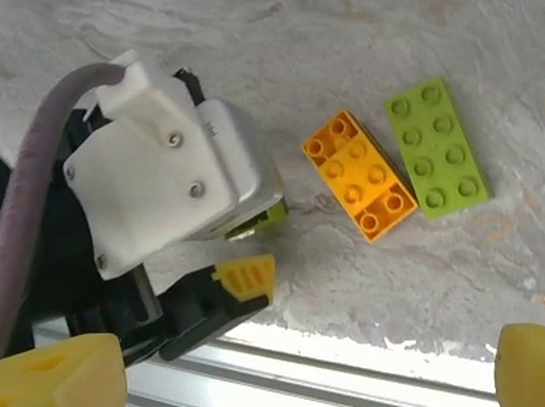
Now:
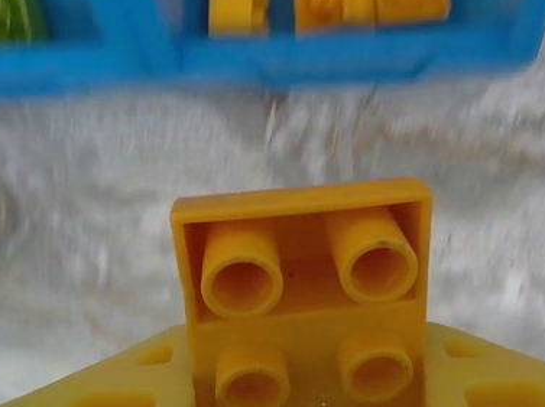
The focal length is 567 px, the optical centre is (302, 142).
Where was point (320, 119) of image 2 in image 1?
out of view
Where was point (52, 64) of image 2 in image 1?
out of view
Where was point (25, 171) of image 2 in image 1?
out of view
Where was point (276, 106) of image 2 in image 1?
out of view
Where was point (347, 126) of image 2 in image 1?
out of view
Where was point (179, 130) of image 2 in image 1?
out of view
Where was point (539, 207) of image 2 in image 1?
out of view
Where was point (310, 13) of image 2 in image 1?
out of view
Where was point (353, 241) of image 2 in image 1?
out of view
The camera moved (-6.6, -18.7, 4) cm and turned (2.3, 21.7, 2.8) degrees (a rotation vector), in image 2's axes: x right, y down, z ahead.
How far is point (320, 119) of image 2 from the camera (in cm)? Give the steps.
In image 1: out of view, so can't triangulate
Estimated depth: about 27.7 cm
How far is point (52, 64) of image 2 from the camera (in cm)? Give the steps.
In image 1: out of view, so can't triangulate
Estimated depth: about 23.0 cm
